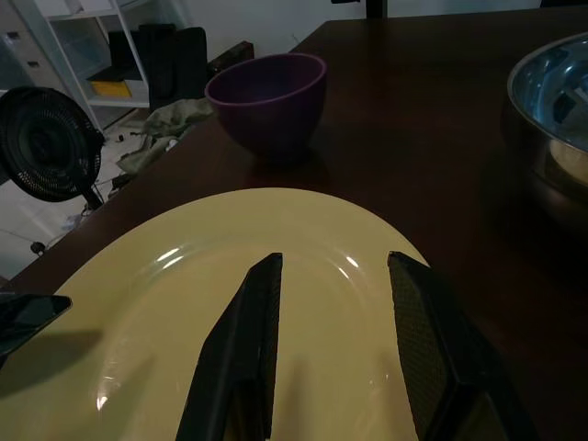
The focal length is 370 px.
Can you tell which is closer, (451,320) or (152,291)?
(451,320)

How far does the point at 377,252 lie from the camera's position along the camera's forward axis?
181mm

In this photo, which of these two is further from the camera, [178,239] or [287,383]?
[178,239]

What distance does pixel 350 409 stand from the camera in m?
0.14

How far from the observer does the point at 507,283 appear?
170 mm

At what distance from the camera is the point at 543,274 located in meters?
0.17

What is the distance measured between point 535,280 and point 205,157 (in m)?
0.26

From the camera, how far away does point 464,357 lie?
2.65 inches

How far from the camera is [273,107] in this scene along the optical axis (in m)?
0.23

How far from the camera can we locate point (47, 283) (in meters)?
0.23

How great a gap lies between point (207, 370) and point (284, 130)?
19.9 centimetres

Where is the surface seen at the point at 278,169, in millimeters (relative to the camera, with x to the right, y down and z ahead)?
(-11, -36, 290)

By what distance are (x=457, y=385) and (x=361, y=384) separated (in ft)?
0.28

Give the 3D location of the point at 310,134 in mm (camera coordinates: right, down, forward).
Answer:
(13, -60, 275)

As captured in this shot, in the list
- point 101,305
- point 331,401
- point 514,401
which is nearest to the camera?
point 514,401

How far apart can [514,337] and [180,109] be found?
1008mm

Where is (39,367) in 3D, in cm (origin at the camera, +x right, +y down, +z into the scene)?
(-11.3, 6.7, 16.5)

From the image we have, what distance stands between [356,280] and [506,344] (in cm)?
6.6

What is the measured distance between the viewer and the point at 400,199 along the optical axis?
0.746ft

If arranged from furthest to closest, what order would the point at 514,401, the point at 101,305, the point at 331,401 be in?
1. the point at 101,305
2. the point at 331,401
3. the point at 514,401

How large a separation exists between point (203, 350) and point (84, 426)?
115 mm

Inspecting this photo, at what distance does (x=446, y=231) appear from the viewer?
200 millimetres

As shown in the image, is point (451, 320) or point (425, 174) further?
point (425, 174)
